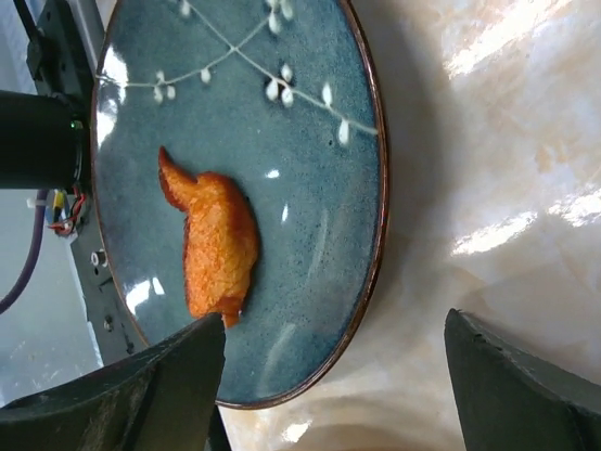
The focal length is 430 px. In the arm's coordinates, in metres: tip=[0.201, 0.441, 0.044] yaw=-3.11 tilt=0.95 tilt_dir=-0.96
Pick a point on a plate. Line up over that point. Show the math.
Plate: pixel (256, 91)
Spot straight below the gripper: (341, 319)
Offset right in the image ≈ -0.058 m
Offset up in the image ≈ 0.090 m
Image right, in the arm's axes = (cos(yaw), sin(yaw)) = (cos(-3.11), sin(-3.11)) = (-1.000, -0.032)
Image up, in the arm's axes = (-sin(yaw), cos(yaw)) = (0.032, -1.000)
Move = offset right * image right + offset up * image up = -0.058 * (-1.000, -0.032) + 0.090 * (0.032, -1.000) = (0.061, -0.088) m
Target = tip + move = (0.201, 0.441) + (0.061, -0.088) = (0.262, 0.353) m
Distance to move = sqrt(0.061^2 + (-0.088)^2) = 0.107 m
Lined up already (within 0.02 m)? 0.107 >= 0.02, so no
